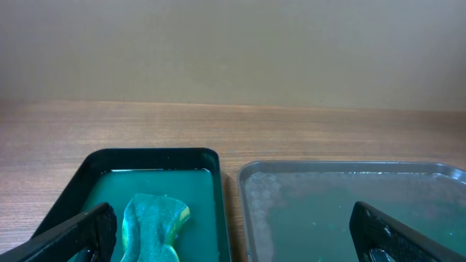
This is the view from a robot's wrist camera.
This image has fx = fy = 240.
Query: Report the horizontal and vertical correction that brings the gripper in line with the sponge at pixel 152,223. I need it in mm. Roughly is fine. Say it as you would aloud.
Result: Eighty-six millimetres to the left, then one hundred twenty-six millimetres down.
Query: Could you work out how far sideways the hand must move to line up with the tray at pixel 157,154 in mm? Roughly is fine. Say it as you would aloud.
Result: One hundred fourteen millimetres to the left.
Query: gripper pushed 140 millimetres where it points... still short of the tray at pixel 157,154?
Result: Yes.
